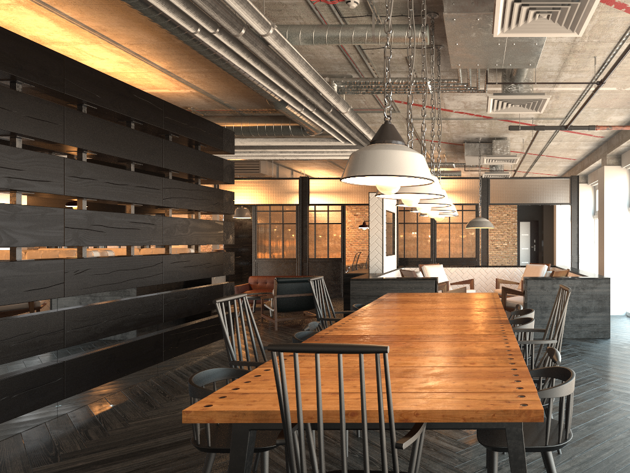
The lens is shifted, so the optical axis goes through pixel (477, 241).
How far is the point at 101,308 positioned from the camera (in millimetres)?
4261

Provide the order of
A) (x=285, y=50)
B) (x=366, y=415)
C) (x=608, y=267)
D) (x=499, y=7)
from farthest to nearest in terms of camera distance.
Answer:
(x=608, y=267) > (x=285, y=50) > (x=499, y=7) > (x=366, y=415)

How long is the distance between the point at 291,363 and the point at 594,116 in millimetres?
6063

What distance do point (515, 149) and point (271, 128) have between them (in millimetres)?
4709

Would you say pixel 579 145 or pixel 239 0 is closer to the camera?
pixel 239 0

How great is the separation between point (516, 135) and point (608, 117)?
5.77 feet

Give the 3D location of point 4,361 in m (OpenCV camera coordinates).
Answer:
(-3.13, 0.79, 3.39)

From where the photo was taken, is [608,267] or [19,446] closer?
[19,446]

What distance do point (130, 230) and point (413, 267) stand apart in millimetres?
6117

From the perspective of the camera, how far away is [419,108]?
6839 mm

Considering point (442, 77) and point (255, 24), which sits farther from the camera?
point (442, 77)

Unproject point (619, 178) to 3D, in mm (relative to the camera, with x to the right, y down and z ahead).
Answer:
(2548, -1133, 9163)

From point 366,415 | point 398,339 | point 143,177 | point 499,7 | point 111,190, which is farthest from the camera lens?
point 143,177

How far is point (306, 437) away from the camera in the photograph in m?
3.46

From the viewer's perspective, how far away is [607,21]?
13.6ft

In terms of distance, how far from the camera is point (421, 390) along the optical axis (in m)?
1.84

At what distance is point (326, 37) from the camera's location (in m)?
3.86

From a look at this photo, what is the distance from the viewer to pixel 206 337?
5.91 meters

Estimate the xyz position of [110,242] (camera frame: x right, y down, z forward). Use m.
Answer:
(-3.13, 0.01, 4.37)

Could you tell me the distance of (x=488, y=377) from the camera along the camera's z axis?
2.00 meters

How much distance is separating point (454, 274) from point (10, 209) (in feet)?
24.7

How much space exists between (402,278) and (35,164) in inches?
161

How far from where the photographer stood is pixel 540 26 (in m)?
3.31
